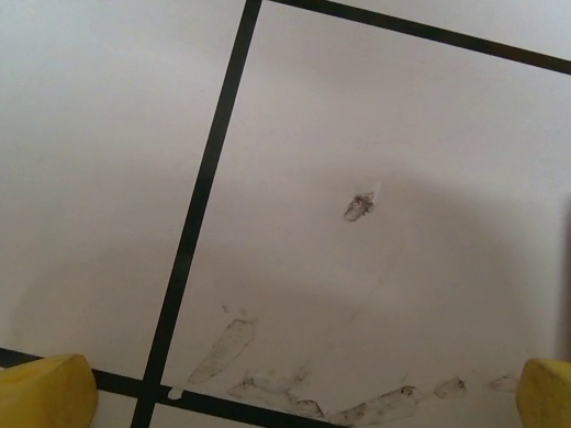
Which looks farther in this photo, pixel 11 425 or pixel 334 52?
pixel 334 52

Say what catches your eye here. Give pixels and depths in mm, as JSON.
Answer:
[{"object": "tiled table", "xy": [388, 120], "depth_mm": 107}]

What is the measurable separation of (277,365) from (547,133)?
0.289 feet

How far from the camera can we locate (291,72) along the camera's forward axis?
0.356ft

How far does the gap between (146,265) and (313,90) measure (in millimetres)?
58

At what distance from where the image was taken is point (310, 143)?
0.346 feet

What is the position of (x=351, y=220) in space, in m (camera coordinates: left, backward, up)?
(-0.016, -0.103, -0.001)

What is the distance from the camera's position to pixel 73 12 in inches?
4.31

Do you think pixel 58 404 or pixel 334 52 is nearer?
pixel 58 404

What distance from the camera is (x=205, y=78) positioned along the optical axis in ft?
0.353

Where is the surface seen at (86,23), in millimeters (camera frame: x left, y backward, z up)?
(49, -109, 47)

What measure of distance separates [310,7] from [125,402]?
104 millimetres

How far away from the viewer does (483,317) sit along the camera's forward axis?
0.100 metres

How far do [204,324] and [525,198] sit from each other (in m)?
0.083

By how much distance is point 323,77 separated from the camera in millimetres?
108

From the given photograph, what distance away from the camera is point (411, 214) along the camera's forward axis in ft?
0.339

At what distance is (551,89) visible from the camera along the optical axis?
109 millimetres

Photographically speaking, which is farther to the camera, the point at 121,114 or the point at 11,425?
the point at 121,114
